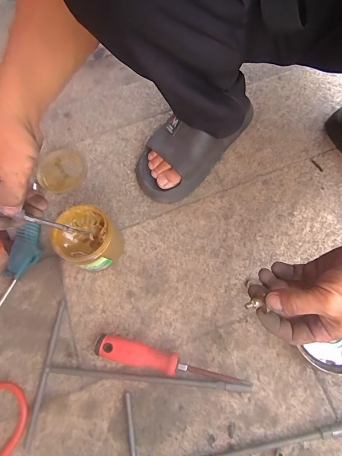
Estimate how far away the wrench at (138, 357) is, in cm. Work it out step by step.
Opposite edges: (24, 444), (252, 385)
Real size parallel to the image plane ≈ 31.6 cm
Apparent size = √((252 − 24)² + (444 − 385)²) = 236 px
Focal length ≈ 310 px
Depth = focal length × real size / apparent size = 310 × 31.6 / 236 = 41.5 cm
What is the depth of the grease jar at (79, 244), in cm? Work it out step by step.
Opposite edges: (50, 238), (123, 238)
Real size parallel to the image plane ≈ 11.0 cm
Apparent size = 123 − 50 = 73 px
Depth = focal length × real size / apparent size = 310 × 11.0 / 73 = 46.7 cm
